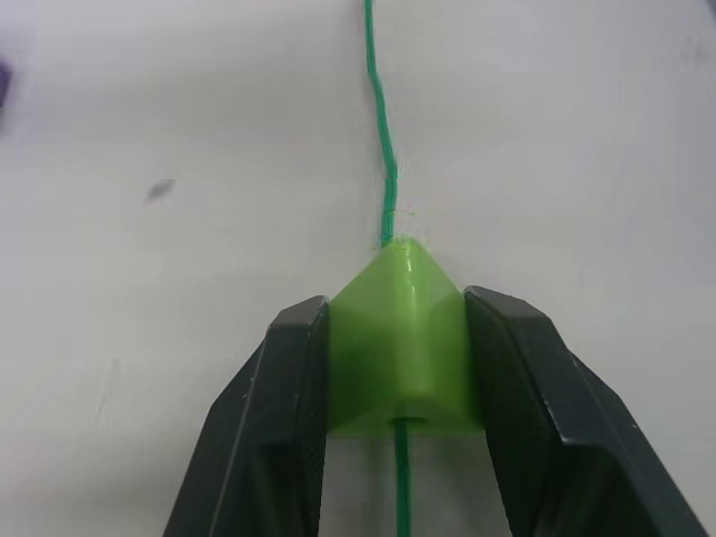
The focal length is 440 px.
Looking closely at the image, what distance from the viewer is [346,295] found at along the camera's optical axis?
96 mm

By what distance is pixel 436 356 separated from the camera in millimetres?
77

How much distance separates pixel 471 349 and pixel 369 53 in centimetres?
9.6

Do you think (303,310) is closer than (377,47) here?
Yes

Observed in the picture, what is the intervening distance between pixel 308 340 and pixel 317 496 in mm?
26

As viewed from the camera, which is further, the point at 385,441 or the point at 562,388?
the point at 385,441

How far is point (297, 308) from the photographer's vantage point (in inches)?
3.38

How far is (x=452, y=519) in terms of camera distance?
8.3cm

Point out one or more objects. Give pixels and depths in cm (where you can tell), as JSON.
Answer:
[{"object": "lace", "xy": [389, 171]}, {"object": "lime green block", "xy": [403, 347], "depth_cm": 7.6}]

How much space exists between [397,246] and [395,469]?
4.4 cm

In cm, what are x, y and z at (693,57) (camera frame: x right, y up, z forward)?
(10.2, 6.4, 13.2)

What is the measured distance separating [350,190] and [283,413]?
0.226 ft

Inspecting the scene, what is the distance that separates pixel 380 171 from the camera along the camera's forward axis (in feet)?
0.38

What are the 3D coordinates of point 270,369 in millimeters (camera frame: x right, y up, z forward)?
(-13, -15, 66)

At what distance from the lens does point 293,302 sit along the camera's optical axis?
0.11 meters

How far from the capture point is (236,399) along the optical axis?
64 mm

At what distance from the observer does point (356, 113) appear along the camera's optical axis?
0.413 ft
